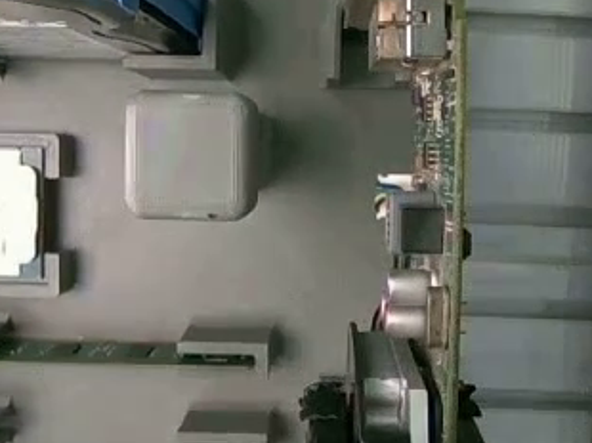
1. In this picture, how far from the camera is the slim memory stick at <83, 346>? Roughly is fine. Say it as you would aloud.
thirty-one centimetres
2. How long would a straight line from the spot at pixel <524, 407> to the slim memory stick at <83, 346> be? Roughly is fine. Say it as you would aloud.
eighteen centimetres
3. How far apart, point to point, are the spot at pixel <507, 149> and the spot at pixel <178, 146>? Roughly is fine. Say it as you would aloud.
eighteen centimetres
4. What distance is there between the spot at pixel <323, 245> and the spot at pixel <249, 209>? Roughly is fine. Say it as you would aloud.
fourteen centimetres
